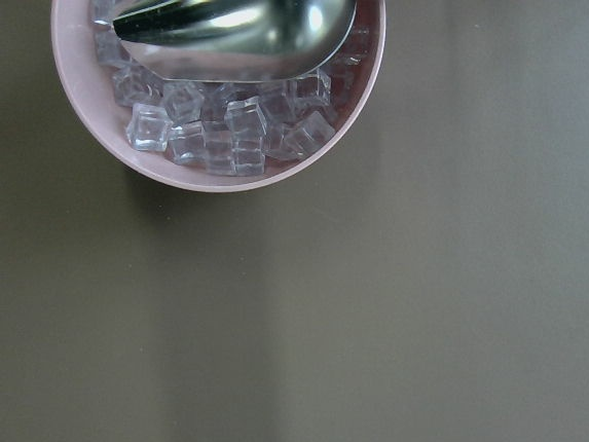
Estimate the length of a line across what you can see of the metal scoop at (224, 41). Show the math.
Actual size: about 13.9 cm
Endpoints: (122, 41), (342, 41)
Size in the image = 342 - 122 = 220 px
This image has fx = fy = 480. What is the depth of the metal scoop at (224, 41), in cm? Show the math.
Depth = focal length * actual size / size in the image = 480 * 13.9 / 220 = 30.3 cm
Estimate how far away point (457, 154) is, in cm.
38.0
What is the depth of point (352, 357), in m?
0.387
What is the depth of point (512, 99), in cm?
37.8
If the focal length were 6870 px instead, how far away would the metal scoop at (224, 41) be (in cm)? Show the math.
Depth = focal length * actual size / size in the image = 6870 * 13.9 / 220 = 434.1 cm
